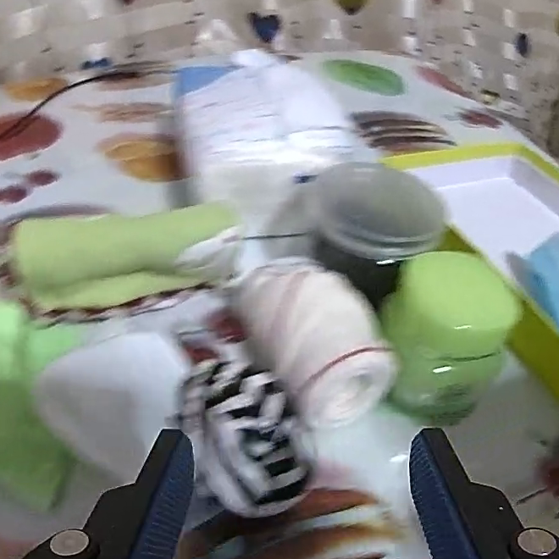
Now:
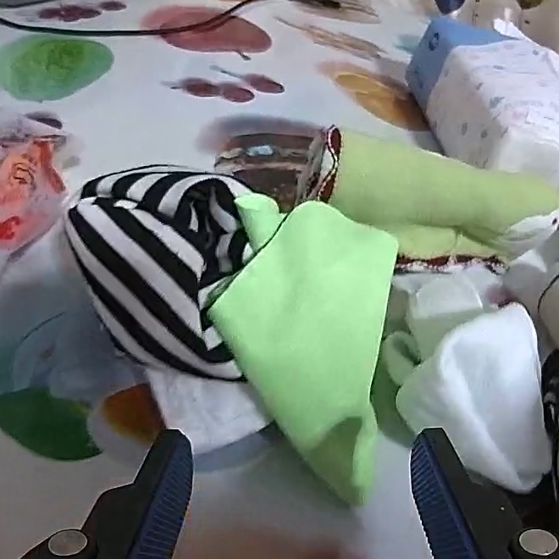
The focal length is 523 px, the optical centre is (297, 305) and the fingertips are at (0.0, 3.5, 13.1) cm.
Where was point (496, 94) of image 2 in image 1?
[197, 133]
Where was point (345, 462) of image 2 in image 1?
[27, 481]
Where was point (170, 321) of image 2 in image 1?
out of view
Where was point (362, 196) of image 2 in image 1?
[36, 272]
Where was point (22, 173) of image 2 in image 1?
out of view
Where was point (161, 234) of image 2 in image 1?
out of view
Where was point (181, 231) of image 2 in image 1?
out of view
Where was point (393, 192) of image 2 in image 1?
[56, 264]
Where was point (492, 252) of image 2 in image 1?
[197, 281]
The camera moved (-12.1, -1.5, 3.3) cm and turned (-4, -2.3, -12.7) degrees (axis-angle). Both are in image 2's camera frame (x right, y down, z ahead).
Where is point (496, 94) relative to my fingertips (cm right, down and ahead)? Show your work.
Same point in image 1: (197, 133)
Lens distortion: too large to triangulate
Depth ~ 23.6 cm
Right of the camera ~ 10.1 cm
Down from the camera ~ -10.7 cm
From the fingertips = (right, down, depth) - fingertips = (10.1, -10.7, 23.6) - (0.0, 3.5, 13.1) = (10.1, -14.2, 10.5) cm
Would the fingertips close on that exact spot? no
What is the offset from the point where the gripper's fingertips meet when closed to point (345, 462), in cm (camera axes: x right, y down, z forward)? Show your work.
Same point in image 1: (27, 481)
Lens distortion: too large to triangulate
Depth ~ 14.5 cm
Right of the camera ~ 1.4 cm
Down from the camera ~ 4.5 cm
From the fingertips = (right, down, depth) - fingertips = (1.4, 4.5, 14.5) - (0.0, 3.5, 13.1) = (1.4, 1.0, 1.4) cm
Would the fingertips close on that exact spot? maybe
